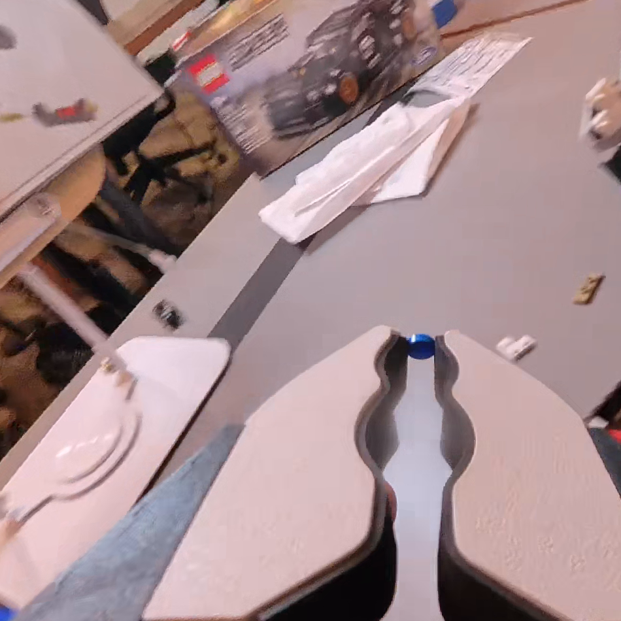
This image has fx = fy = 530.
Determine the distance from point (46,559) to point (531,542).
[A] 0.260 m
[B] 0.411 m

B

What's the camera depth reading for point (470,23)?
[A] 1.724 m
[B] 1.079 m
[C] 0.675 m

C

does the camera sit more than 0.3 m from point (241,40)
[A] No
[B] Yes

B

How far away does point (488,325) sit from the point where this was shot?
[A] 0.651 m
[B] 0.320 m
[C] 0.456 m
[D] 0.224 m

B

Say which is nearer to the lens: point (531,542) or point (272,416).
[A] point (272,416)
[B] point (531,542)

B

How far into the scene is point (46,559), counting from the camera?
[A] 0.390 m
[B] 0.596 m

A

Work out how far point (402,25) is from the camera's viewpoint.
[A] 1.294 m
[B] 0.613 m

B

